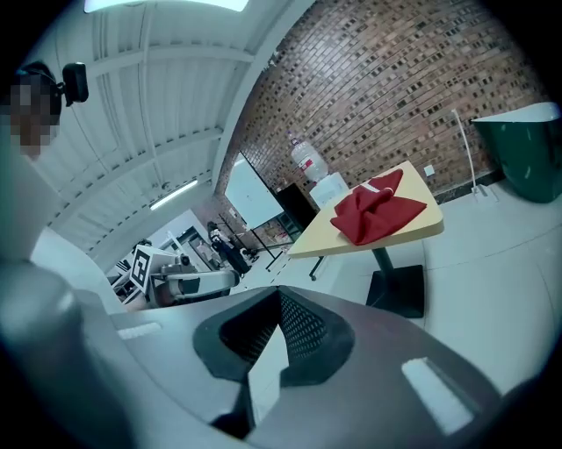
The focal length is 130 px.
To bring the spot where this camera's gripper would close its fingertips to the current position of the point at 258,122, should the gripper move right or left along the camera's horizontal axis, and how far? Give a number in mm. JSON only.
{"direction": "left", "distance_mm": 306}

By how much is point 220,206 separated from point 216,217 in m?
0.43

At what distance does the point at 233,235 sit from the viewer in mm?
4173

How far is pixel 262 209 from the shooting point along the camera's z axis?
1.77 m

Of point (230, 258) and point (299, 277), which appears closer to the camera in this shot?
point (299, 277)

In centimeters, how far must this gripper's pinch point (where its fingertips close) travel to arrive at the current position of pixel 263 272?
269.3

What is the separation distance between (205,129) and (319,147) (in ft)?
7.06

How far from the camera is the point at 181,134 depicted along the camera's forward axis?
1.71 meters

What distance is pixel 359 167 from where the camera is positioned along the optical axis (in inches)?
49.98

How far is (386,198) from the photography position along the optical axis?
0.38 metres

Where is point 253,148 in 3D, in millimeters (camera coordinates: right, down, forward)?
(-443, -1220, 2005)

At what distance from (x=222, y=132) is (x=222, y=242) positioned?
2.35 metres

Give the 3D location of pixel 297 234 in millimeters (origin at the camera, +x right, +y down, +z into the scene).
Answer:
(247, 177, 1915)

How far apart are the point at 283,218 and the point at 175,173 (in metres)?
2.65

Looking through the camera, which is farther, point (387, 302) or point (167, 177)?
point (167, 177)

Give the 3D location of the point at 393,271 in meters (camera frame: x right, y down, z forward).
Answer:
(0.730, 0.316, 0.672)

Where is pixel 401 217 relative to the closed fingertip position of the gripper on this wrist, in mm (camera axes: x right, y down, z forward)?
(338, -68, 181)

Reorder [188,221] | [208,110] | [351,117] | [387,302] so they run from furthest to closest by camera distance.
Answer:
[188,221] → [208,110] → [351,117] → [387,302]

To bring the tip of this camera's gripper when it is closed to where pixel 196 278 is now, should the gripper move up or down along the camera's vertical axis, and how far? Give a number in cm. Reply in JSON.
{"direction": "down", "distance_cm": 2.9}

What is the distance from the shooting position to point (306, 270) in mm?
1740

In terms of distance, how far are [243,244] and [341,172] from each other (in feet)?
12.26

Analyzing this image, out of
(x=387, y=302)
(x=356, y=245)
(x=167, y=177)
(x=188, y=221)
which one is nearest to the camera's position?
(x=356, y=245)

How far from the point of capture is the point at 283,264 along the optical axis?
7.769 feet

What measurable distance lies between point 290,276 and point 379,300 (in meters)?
1.31

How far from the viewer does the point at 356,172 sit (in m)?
1.32

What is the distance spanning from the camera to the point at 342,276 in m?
1.22

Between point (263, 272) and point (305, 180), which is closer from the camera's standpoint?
point (305, 180)
